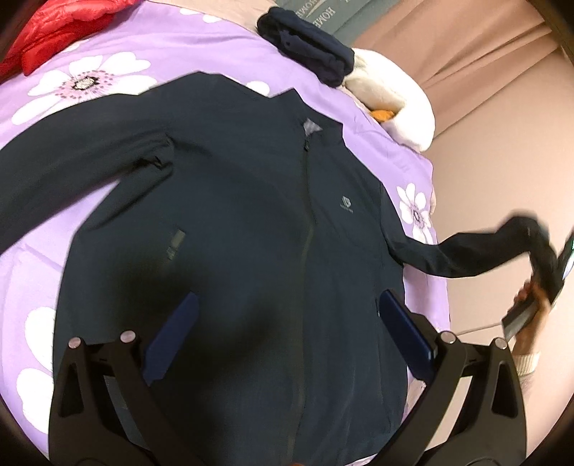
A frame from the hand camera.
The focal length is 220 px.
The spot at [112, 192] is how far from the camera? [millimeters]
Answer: 173 millimeters.
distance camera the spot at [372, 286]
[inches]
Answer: 14.1 inches.
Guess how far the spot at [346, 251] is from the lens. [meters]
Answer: 0.354 meters.
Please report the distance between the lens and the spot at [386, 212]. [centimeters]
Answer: 47.7 centimeters.
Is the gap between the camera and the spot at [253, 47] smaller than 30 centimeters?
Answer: No.
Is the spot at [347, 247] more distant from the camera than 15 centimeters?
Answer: Yes.
